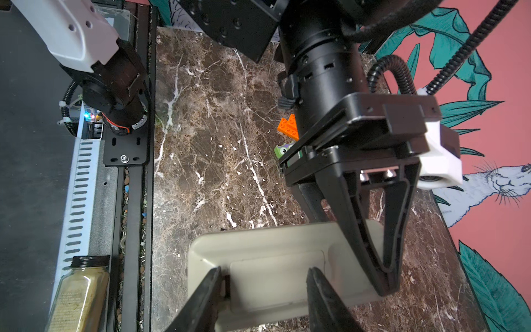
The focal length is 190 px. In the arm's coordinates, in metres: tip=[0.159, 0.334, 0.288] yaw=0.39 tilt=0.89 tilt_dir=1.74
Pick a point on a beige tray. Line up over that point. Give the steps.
Beige tray: at (275, 267)
Where the gripper would land: (259, 278)
Gap right in the picture ≈ 0.010 m
Gap up in the picture ≈ 0.005 m
Picture right, in the arm's axes = (cos(yaw), sin(yaw)) = (cos(0.39), sin(0.39)) = (0.925, 0.380)
Picture up, in the arm's axes = (-sin(yaw), cos(yaw)) = (-0.380, 0.925)
Move = gap right × picture right + gap up × picture up = 0.010 × (0.925, 0.380) + 0.005 × (-0.380, 0.925) = (0.007, 0.008) m
New position = tip + move = (0.159, 0.334) + (0.007, 0.008) = (0.166, 0.342) m
Length of the move = √(0.007² + 0.008²) = 0.011 m
Lined up to begin with (within 0.02 m)? 0.011 < 0.02, so yes
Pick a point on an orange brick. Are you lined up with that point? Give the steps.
Orange brick: at (288, 127)
Where the gripper would land: (259, 278)
Gap right in the picture ≈ 0.137 m
Gap up in the picture ≈ 0.279 m
Picture right, in the arm's axes = (cos(yaw), sin(yaw)) = (cos(0.39), sin(0.39)) = (0.925, 0.380)
Picture up, in the arm's axes = (-sin(yaw), cos(yaw)) = (-0.380, 0.925)
Move = gap right × picture right + gap up × picture up = 0.137 × (0.925, 0.380) + 0.279 × (-0.380, 0.925) = (0.021, 0.310) m
New position = tip + move = (0.159, 0.334) + (0.021, 0.310) = (0.180, 0.644) m
Length of the move = √(0.021² + 0.310²) = 0.311 m
Lined up (within 0.02 m)? 0.311 ≥ 0.02, so no
